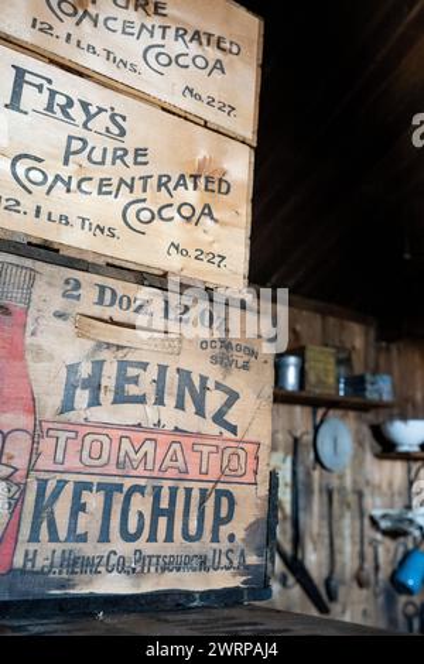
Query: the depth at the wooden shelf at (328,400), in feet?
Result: 12.8 ft
